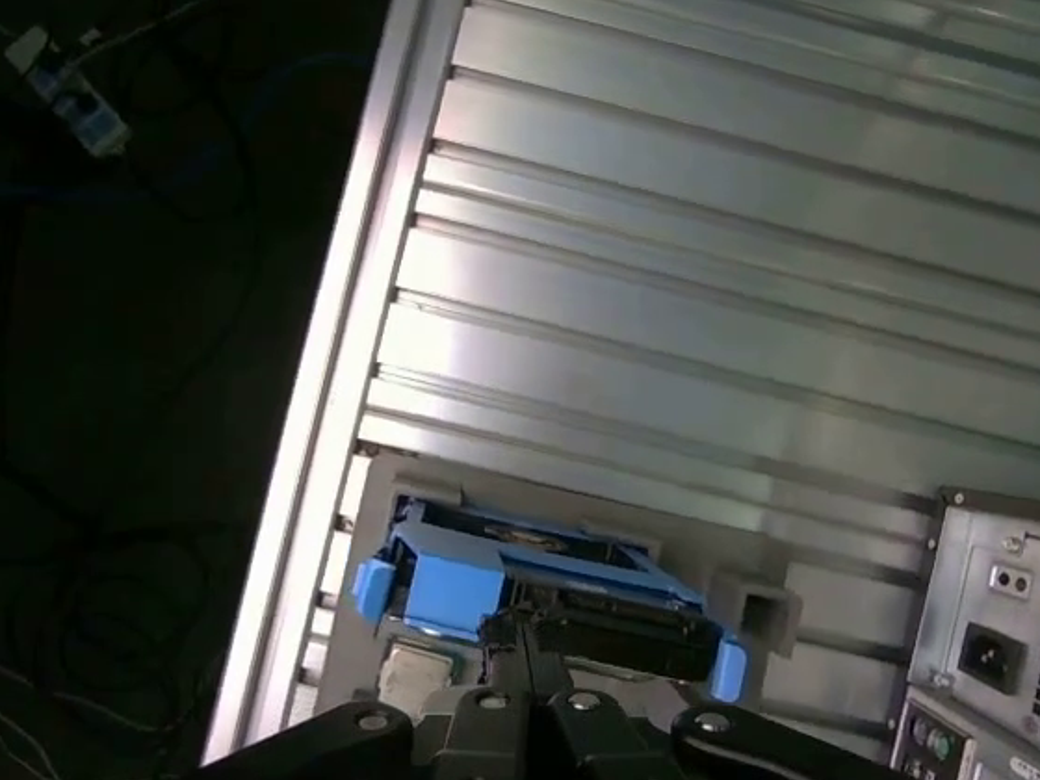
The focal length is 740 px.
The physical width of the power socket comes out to 1.1 inches.
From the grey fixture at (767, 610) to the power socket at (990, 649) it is 4.0 inches.
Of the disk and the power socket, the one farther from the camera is the power socket.
